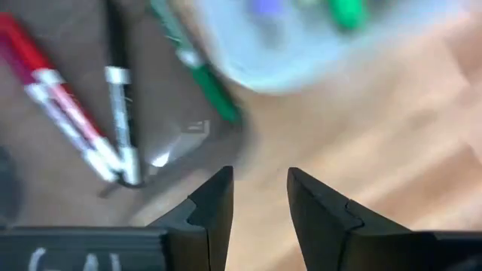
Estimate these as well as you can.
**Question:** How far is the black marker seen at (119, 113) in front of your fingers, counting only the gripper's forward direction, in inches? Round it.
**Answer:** 3 in or so.

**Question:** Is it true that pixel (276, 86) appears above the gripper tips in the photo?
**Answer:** Yes.

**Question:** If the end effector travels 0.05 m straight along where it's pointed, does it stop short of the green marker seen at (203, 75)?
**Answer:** yes

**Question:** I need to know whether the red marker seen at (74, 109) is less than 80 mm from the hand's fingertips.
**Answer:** no

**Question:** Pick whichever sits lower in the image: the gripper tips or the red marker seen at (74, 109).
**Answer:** In the image, the gripper tips appear lower than the red marker seen at (74, 109).

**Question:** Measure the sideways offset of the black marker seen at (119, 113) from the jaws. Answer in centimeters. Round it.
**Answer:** That's 10 cm to the left.

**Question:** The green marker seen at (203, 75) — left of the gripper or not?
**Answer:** yes

